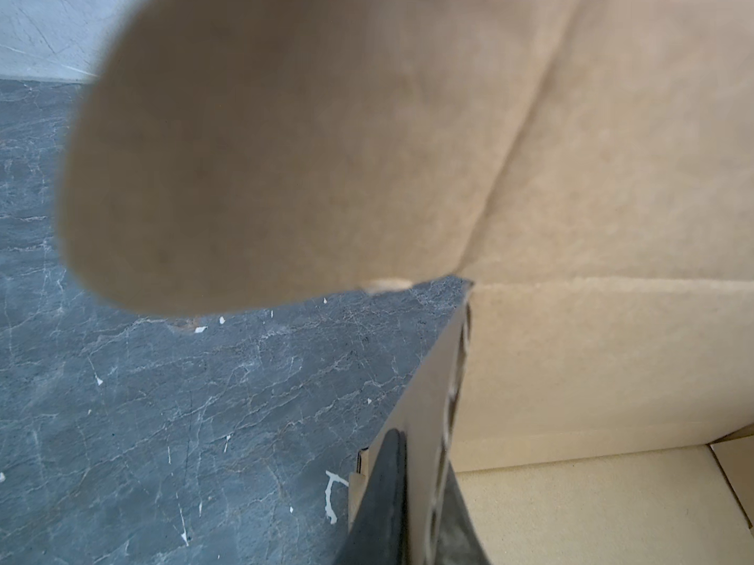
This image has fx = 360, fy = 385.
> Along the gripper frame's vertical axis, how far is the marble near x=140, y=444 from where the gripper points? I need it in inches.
The gripper should go 3.9 inches down.
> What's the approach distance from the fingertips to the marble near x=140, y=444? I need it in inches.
I'd say 3.1 inches.
